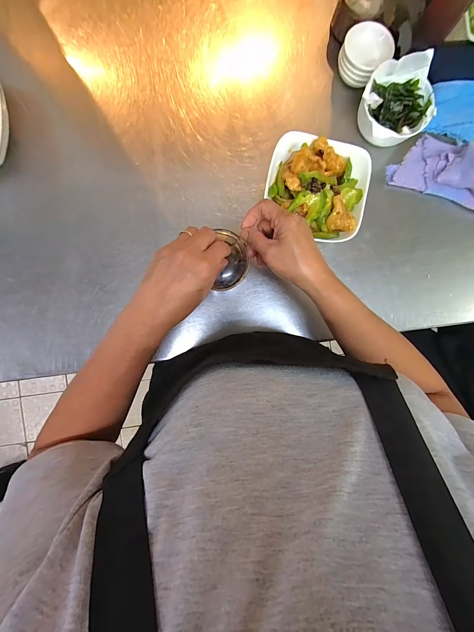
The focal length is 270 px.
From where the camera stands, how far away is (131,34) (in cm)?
42.8

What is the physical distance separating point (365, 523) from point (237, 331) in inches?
12.59

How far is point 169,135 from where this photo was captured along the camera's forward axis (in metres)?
0.429

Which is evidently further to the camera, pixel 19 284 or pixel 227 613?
pixel 19 284

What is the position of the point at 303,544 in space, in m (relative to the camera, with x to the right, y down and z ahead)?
(0.034, 0.116, 0.138)

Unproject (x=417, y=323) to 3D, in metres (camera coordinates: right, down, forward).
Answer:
(0.303, 0.013, 0.457)

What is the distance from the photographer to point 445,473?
167 mm

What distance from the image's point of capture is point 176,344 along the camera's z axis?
429 millimetres

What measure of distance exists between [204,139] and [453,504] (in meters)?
0.507

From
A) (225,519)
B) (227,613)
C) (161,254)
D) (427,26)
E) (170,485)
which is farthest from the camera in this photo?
(427,26)

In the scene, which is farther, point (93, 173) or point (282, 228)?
point (93, 173)

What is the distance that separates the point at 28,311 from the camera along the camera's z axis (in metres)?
0.409

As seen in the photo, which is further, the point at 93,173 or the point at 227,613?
the point at 93,173

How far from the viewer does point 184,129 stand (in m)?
0.430

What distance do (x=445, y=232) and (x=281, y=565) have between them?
537 millimetres

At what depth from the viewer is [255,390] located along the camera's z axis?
0.202 m

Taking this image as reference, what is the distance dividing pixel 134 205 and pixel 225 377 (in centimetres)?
34.2

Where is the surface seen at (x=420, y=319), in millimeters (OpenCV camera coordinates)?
(309, 6, 458)

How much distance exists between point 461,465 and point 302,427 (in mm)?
117

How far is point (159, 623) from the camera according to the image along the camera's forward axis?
0.410 ft

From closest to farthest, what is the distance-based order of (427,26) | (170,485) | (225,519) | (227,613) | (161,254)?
(227,613)
(225,519)
(170,485)
(161,254)
(427,26)

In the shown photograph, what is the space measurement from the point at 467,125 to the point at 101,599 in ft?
2.339

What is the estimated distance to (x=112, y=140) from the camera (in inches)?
16.67
